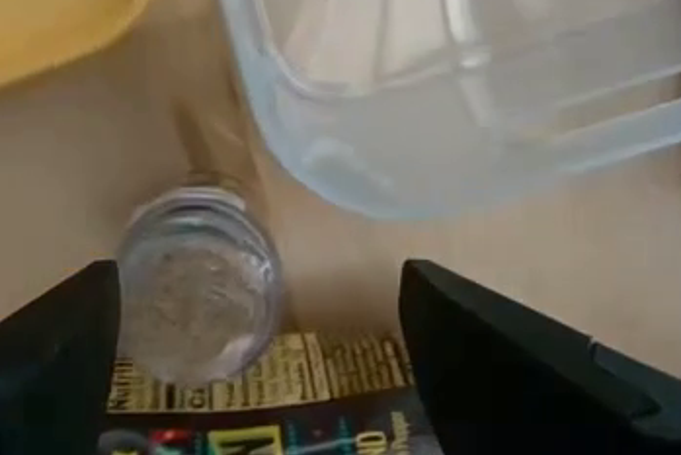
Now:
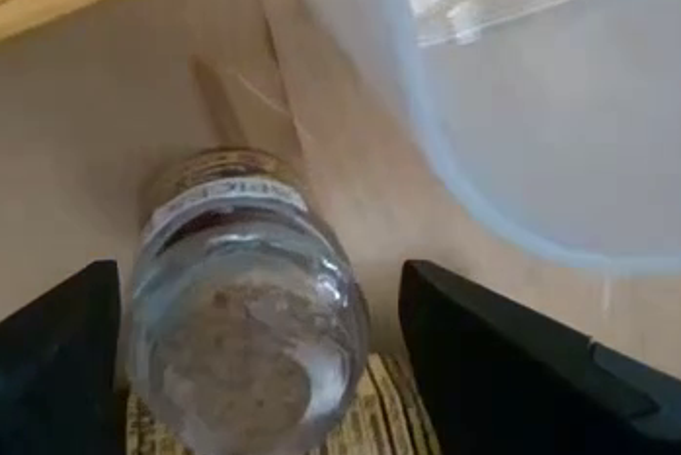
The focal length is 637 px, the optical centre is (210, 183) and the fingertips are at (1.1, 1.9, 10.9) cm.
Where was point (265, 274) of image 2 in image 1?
[201, 243]
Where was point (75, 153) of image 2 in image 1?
[81, 175]
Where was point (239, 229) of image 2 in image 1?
[187, 214]
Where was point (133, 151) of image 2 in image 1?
[127, 174]
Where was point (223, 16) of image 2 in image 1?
[198, 75]
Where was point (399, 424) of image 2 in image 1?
[319, 370]
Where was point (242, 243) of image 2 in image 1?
[188, 223]
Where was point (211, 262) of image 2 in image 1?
[162, 234]
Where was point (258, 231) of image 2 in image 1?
[201, 216]
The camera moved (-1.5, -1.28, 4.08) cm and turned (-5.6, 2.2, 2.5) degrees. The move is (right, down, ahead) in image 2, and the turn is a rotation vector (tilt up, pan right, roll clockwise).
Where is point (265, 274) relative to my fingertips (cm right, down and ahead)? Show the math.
Match in image 1: (201, 243)
Lens distortion: small
Without the rotation = (201, 243) rotated by (5.6, -2.2, -2.5) degrees = (178, 181)
Shift in y = 181 - 274 = -93 px
Pixels from centre = 181 - 183 = -2 px
Depth = (focal length × move down - pixels from centre × move ahead) / shift = (637 × (-1.28) - (-2) × 4.08) / (-93) = (-815.36 - (-8.16)) / (-93) = -807.2 / (-93) = 8.7 cm
Right of the camera = (x - centre x) × depth / focal length = (265 - 210) × 8.7 / 637 = 0.8 cm
Down from the camera = (y - centre y) × depth / focal length = (274 - 183) × 8.7 / 637 = 1.2 cm
Offset = (right, down, depth) - fingertips = (0.8, 1.2, 8.7) - (1.1, 1.9, 10.9) = (-0.3, -0.7, -2.2) cm
Between the fingers? maybe
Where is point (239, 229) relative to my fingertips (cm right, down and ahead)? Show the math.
Match in image 1: (187, 214)
Lens distortion: small
Without the rotation = (187, 214) rotated by (5.6, -2.2, -2.5) degrees = (162, 153)
Shift in x = 162 - 239 = -77 px
Pixels from centre = 162 - 210 = -48 px
Depth = (focal length × move right - pixels from centre × move ahead) / shift = (637 × (-1.5) - (-48) × 4.08) / (-77) = (-955.5 - (-195.84)) / (-77) = -759.66 / (-77) = 9.9 cm
Right of the camera = (x - centre x) × depth / focal length = (239 - 210) × 9.9 / 637 = 0.5 cm
Down from the camera = (y - centre y) × depth / focal length = (229 - 183) × 9.9 / 637 = 0.7 cm
Offset = (right, down, depth) - fingertips = (0.5, 0.7, 9.9) - (1.1, 1.9, 10.9) = (-0.6, -1.2, -1.0) cm
Between the fingers? maybe
